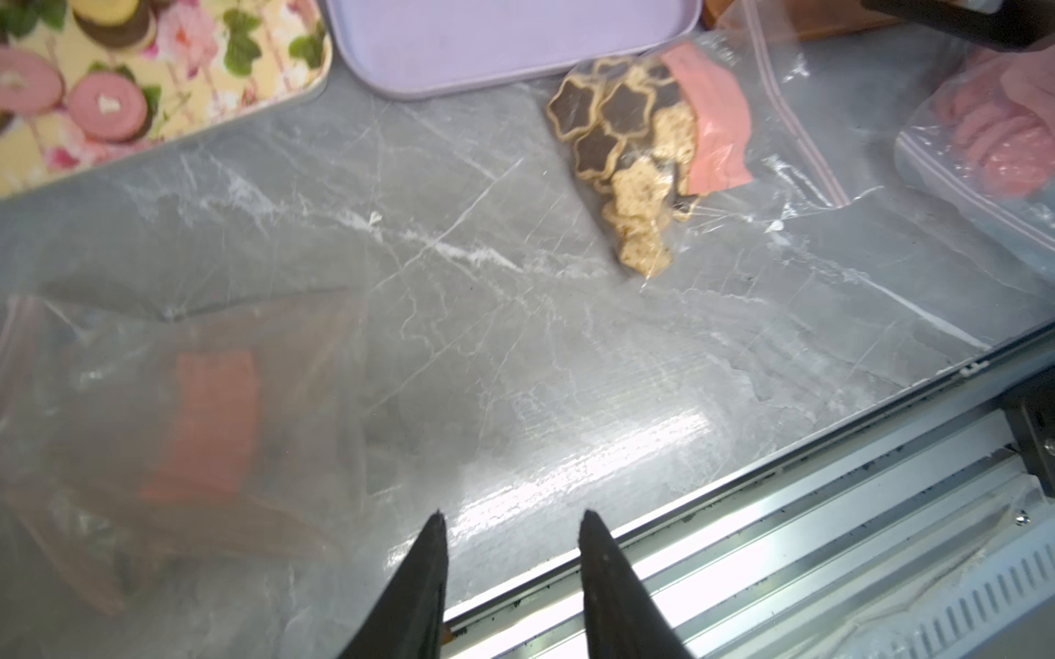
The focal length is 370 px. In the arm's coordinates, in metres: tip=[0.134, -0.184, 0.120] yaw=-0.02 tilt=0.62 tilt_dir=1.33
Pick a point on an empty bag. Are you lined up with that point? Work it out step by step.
Empty bag: at (200, 428)
Spot straight below the gripper: (486, 452)
Offset right in the image ≈ -0.138 m
Offset up in the image ≈ 0.015 m
Image right, in the arm's axes = (cos(yaw), sin(yaw)) = (cos(-0.02), sin(-0.02)) = (1.000, -0.020)
Image up, in the arm's axes = (-sin(yaw), cos(yaw)) = (0.020, 1.000)
Move = offset right × image right + offset up × image up = -0.138 × (1.000, -0.020) + 0.015 × (0.020, 1.000) = (-0.138, 0.018) m
Target = tip + move = (0.134, -0.184) + (-0.138, 0.018) = (-0.004, -0.166) m
Distance to move = √((-0.138)² + 0.018²) = 0.139 m
Lined up (within 0.02 m)? 0.139 ≥ 0.02, so no
